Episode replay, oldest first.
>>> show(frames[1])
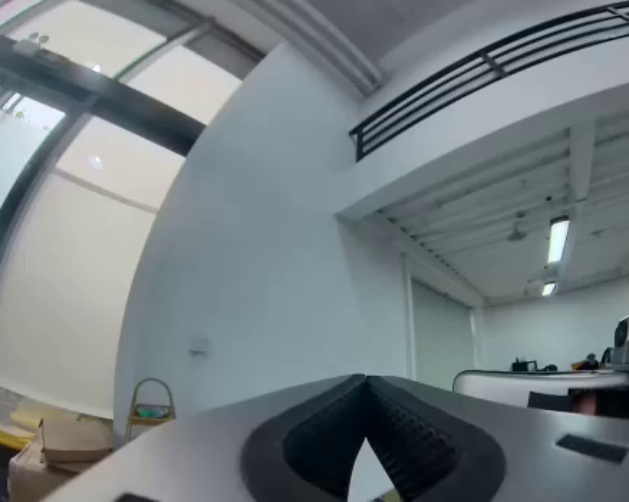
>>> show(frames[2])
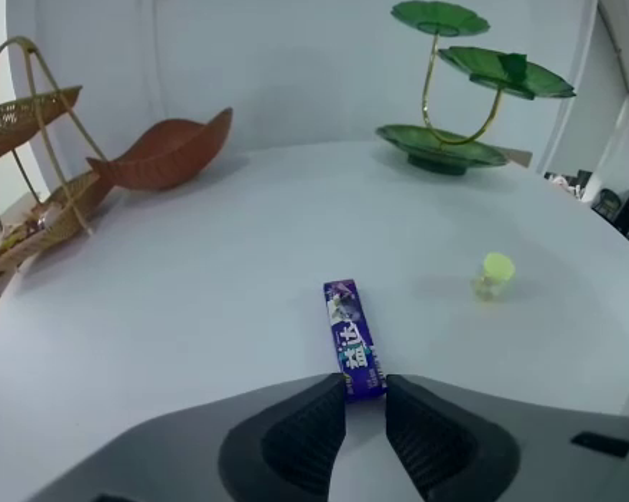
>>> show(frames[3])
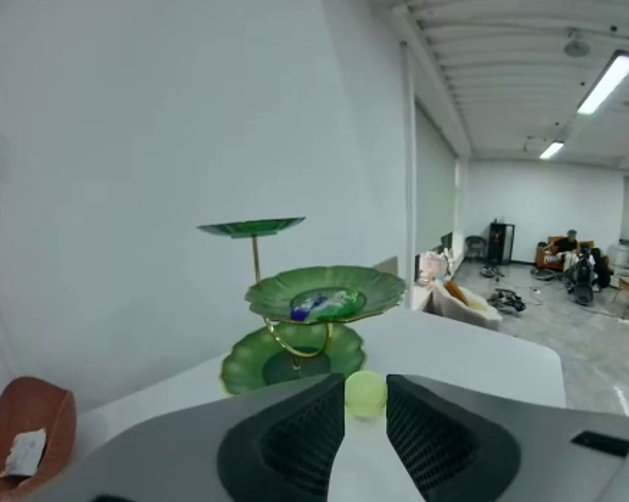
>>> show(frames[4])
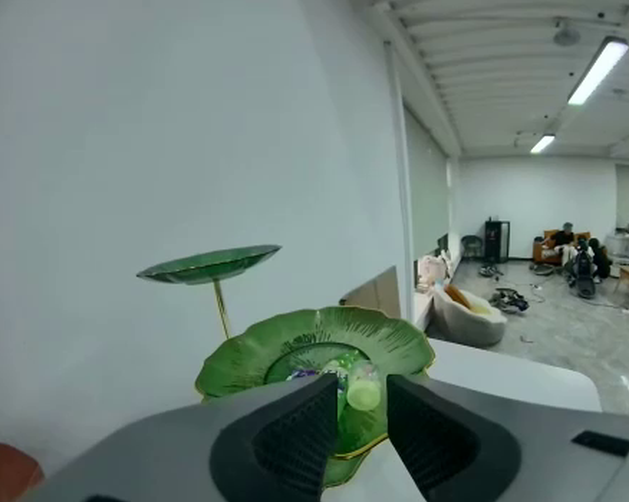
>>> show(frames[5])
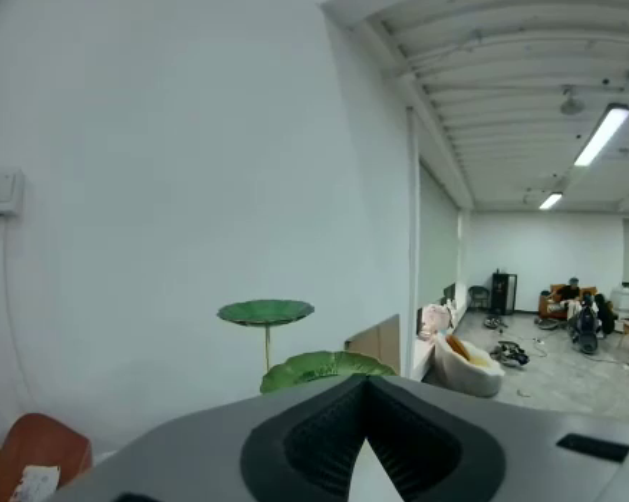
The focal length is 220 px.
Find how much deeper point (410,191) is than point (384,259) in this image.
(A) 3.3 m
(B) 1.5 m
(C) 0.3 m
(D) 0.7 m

(C) 0.3 m

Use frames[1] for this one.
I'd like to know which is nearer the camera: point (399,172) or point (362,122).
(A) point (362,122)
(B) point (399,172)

(B) point (399,172)

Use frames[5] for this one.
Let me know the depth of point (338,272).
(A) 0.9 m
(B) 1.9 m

(A) 0.9 m

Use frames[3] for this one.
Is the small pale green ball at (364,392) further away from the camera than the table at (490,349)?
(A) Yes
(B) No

(B) No

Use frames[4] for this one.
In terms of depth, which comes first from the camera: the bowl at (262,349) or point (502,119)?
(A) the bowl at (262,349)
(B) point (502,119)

(A) the bowl at (262,349)

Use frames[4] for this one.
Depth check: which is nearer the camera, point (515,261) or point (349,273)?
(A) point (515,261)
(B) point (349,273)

(B) point (349,273)

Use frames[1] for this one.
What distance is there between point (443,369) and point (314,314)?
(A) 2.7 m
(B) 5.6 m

(A) 2.7 m

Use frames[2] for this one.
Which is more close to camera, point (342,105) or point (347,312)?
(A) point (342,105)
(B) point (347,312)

(B) point (347,312)

